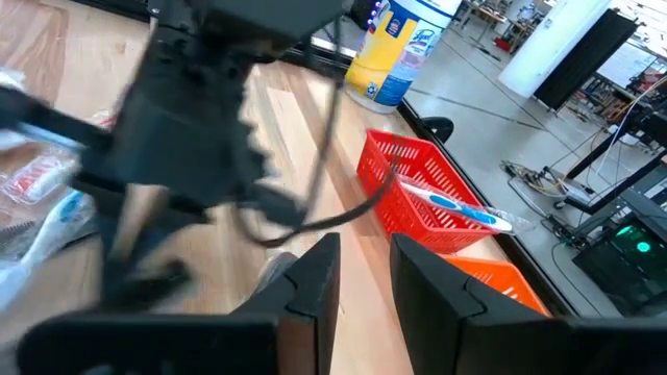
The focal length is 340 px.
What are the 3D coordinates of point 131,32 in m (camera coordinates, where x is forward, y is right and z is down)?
(0.432, -0.260, -0.201)

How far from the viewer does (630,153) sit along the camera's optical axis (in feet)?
10.17

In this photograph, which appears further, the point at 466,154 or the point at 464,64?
the point at 464,64

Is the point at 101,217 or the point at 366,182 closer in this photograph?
the point at 101,217

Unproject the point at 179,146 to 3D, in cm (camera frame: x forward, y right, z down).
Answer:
(13.1, -6.0, -1.6)

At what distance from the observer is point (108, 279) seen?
0.625 ft

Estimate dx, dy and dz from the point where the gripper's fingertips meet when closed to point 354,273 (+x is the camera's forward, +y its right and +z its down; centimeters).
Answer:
(19.4, 0.9, 5.8)

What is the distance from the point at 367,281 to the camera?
30.3 cm

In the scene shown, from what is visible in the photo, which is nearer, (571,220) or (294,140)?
(294,140)

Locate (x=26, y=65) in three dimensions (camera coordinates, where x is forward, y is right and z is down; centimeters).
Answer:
(31.3, -28.6, -11.5)

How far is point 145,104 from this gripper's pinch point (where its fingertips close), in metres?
0.10

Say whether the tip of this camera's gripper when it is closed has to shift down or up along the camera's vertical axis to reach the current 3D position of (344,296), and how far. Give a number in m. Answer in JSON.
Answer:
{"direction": "down", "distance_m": 0.071}

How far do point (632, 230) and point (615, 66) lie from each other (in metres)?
3.06

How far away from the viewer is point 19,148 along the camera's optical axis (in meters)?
0.24

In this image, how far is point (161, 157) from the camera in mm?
131

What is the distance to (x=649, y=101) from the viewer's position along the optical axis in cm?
254.3

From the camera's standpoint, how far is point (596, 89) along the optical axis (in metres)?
4.35

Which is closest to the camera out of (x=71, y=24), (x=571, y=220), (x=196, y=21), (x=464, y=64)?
(x=196, y=21)

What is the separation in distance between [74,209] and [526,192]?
3300mm

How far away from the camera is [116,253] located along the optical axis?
0.19m

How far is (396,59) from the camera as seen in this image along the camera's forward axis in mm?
525

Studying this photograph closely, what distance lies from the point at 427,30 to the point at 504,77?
5.39 metres

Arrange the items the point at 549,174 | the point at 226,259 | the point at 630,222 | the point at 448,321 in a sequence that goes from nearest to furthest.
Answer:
the point at 448,321
the point at 226,259
the point at 630,222
the point at 549,174

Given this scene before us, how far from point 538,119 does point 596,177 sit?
1.74m

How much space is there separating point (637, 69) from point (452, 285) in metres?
5.50

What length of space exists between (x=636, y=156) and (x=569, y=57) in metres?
2.15

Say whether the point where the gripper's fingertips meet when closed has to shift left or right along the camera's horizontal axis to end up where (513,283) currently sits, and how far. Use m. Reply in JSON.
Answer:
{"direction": "right", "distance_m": 0.157}
